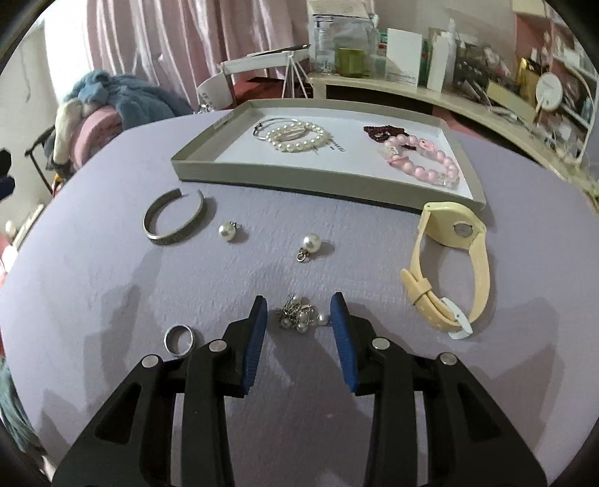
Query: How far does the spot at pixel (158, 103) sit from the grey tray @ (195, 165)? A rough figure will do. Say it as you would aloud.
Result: thirty-nine inches
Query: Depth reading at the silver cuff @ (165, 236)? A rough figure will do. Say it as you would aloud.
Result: seven inches
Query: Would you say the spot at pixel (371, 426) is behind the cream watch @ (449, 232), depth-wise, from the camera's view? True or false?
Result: false
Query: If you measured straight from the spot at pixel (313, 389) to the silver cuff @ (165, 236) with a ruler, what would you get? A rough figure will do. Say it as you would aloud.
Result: six inches
